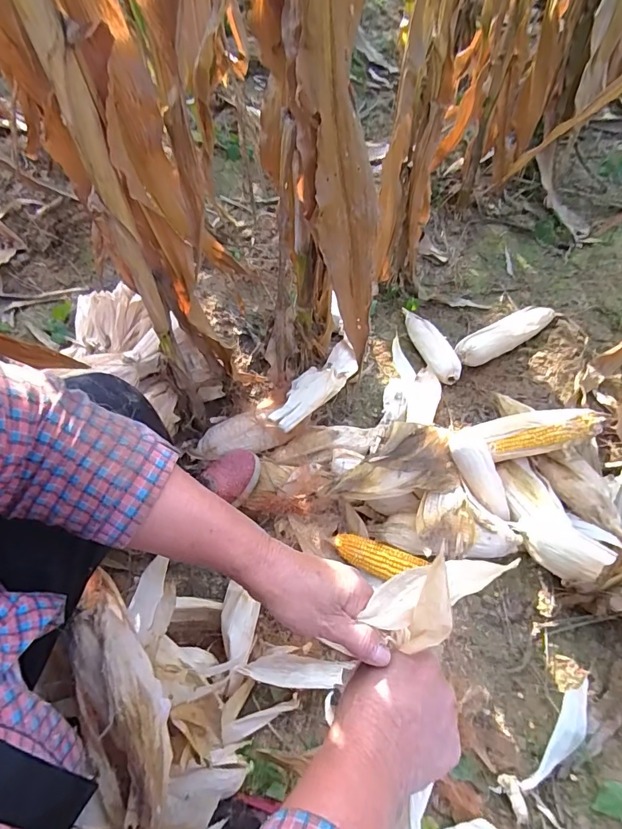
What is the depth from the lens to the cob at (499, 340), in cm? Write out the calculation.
Edges: (459, 358), (554, 310)
True size across the line of sight ≈ 22.5 cm
Size in pixels = √((554 - 459)² + (358 - 310)²) = 106 px
Focal length ≈ 440 px
Depth = focal length · true size / size in pixels = 440 · 22.5 / 106 = 93.4 cm
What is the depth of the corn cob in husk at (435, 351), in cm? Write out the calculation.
Edges: (402, 308), (451, 385)
True size across the line of sight ≈ 20.0 cm
Size in pixels = √((451 - 402)² + (385 - 308)²) = 91 px
Depth = focal length · true size / size in pixels = 440 · 20.0 / 91 = 96.7 cm
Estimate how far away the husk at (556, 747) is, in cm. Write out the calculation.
Edges: (589, 684), (508, 798)
True size across the line of sight ≈ 17.7 cm
Size in pixels = √((589 - 508)² + (798 - 684)²) = 140 px
Depth = focal length · true size / size in pixels = 440 · 17.7 / 140 = 55.6 cm
